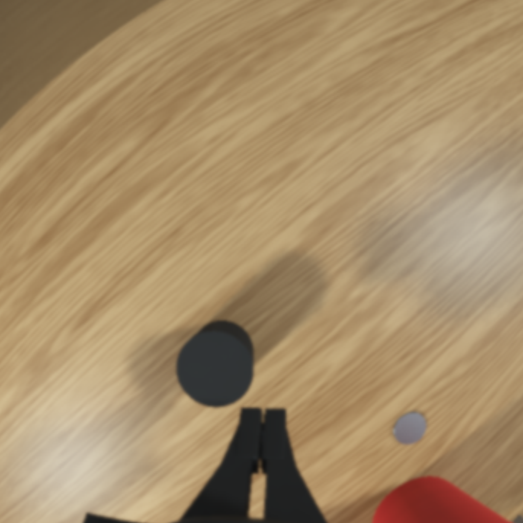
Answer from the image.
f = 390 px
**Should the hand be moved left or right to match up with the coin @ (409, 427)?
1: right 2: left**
1

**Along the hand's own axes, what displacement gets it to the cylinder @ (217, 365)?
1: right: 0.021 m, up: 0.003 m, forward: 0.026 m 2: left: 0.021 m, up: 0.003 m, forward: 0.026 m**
2

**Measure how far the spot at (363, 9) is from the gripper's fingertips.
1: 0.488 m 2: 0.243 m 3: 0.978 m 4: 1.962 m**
2

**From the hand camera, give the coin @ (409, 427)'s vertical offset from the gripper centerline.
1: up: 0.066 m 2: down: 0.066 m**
2

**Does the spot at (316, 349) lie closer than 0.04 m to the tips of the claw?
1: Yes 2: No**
2

